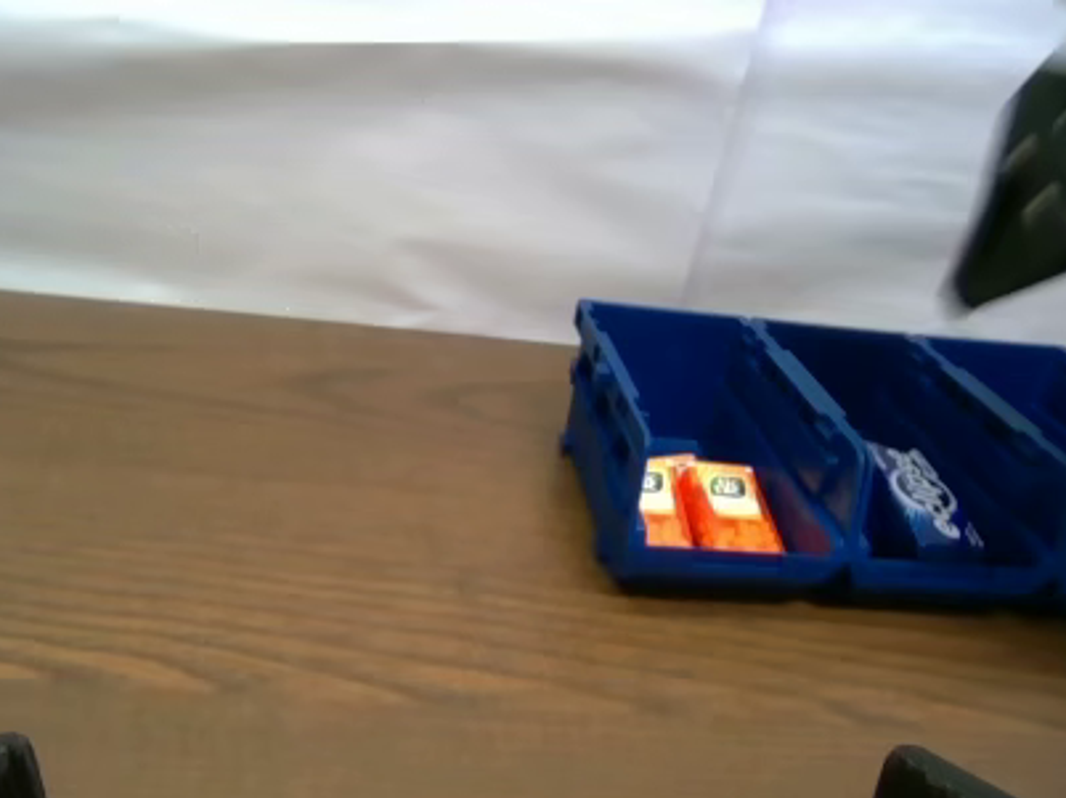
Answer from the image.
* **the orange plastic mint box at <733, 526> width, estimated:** 3.9 centimetres
